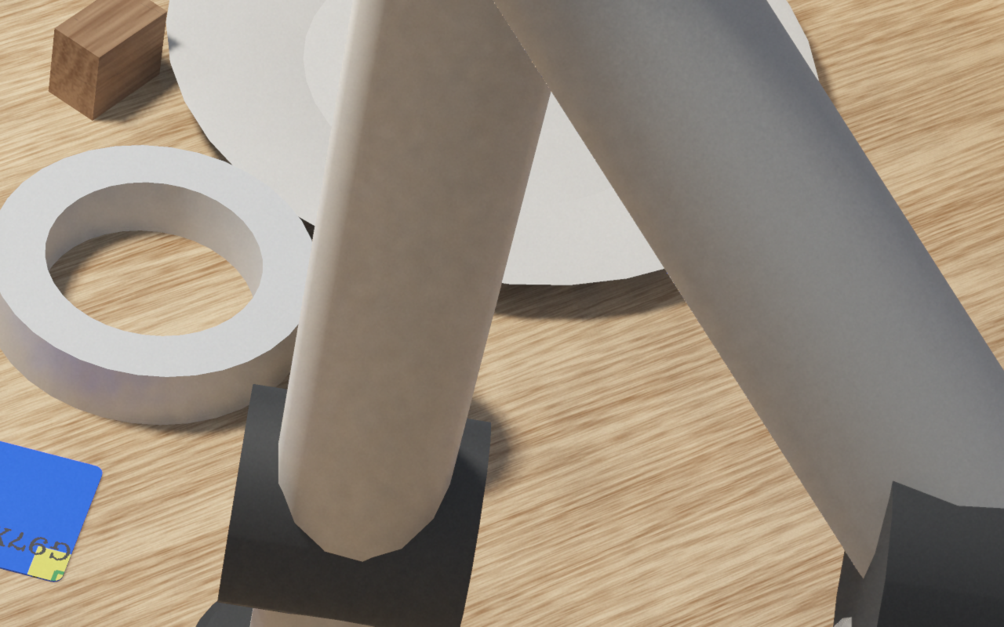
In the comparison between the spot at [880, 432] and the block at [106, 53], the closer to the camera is the spot at [880, 432].
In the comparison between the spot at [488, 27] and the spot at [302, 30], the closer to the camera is the spot at [488, 27].
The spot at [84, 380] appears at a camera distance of 1.37 meters.
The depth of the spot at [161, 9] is 1.48 meters.
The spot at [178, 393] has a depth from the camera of 1.37 meters.
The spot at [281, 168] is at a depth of 1.46 meters.
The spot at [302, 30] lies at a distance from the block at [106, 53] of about 0.09 meters.
